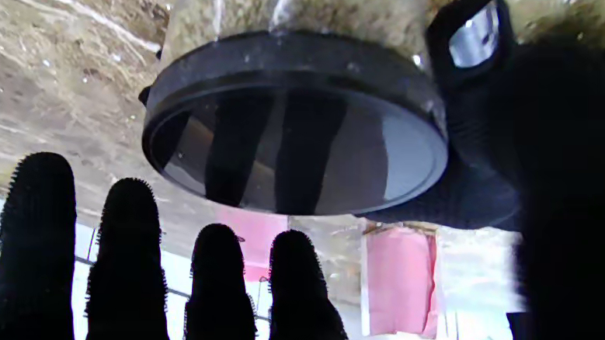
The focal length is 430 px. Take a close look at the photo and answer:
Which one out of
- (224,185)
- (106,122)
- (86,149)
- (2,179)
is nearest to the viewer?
(224,185)

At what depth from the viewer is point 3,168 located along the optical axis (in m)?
0.371

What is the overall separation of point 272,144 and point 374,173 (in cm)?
2.8

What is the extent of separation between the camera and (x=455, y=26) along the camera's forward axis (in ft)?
0.377

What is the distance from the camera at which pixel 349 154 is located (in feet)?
0.354

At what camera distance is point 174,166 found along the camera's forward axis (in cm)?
11.6

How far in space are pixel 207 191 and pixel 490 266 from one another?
53.1 centimetres

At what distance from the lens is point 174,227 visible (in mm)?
508

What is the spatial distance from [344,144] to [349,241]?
40.7 cm

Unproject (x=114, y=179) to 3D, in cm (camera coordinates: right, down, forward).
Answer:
(-17.7, 0.9, 37.5)

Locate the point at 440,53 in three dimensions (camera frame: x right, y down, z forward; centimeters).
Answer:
(3.5, -3.1, 12.0)

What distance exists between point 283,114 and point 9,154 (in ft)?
1.157

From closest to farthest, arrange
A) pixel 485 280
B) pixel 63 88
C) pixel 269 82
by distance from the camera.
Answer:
pixel 269 82
pixel 63 88
pixel 485 280

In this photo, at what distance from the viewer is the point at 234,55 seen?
0.092 meters

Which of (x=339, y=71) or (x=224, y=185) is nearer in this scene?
(x=339, y=71)

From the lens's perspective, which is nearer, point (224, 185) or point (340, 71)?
point (340, 71)

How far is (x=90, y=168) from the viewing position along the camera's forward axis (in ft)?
1.169

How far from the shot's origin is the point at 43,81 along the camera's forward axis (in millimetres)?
241

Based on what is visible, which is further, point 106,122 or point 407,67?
point 106,122

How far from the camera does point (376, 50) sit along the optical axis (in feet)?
0.316

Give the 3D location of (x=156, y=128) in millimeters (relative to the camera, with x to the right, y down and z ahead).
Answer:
(-37, -10, 102)

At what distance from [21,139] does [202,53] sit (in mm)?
298

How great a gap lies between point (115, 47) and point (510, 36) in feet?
0.587
